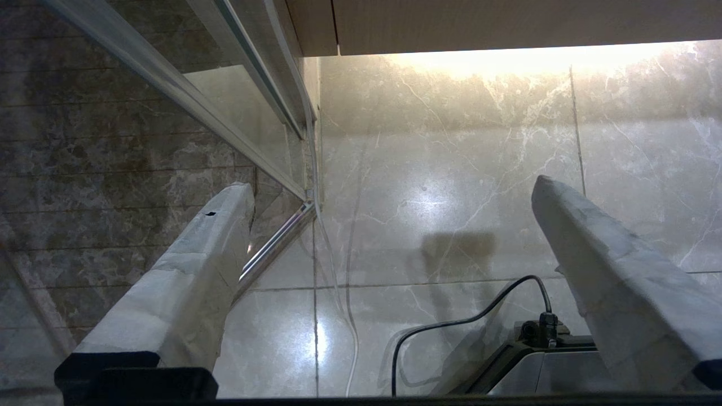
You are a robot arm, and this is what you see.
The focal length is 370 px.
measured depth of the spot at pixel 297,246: 31.9 in
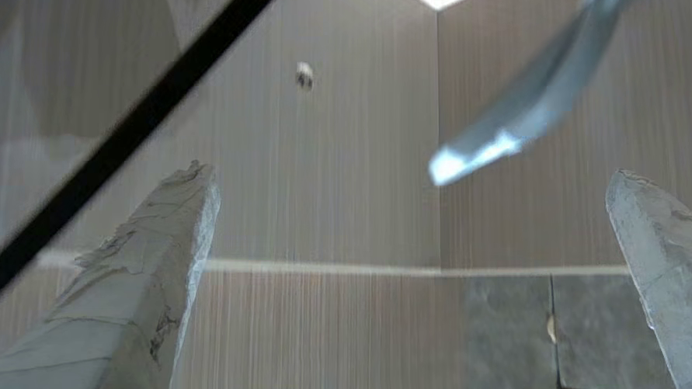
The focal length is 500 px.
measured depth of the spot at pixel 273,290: 6.8 in
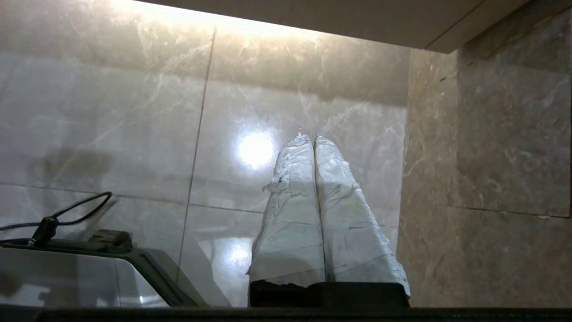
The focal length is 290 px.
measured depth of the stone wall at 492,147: 20.3 in
